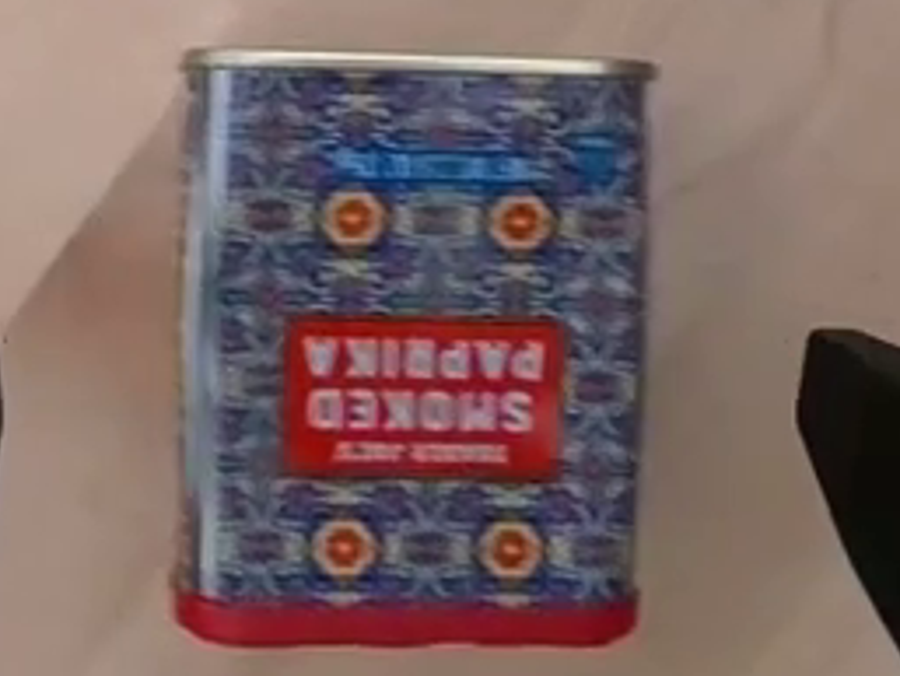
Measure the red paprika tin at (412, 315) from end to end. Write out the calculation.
Real span ≈ 7.7 cm
Edge pixels: (402, 643), (420, 58)
Span in pixels = √((420 − 402)² + (643 − 58)²) = 585 px
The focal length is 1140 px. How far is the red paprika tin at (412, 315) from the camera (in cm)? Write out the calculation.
Distance = focal length × real span ÷ span in pixels = 1140 × 7.7 ÷ 585 = 15.0 cm
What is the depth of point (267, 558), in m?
0.149
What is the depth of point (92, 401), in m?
0.195
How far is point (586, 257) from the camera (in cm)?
15.0
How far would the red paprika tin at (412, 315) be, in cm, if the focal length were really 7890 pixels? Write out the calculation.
Distance = focal length × real span ÷ span in pixels = 7890 × 7.7 ÷ 585 = 103.9 cm
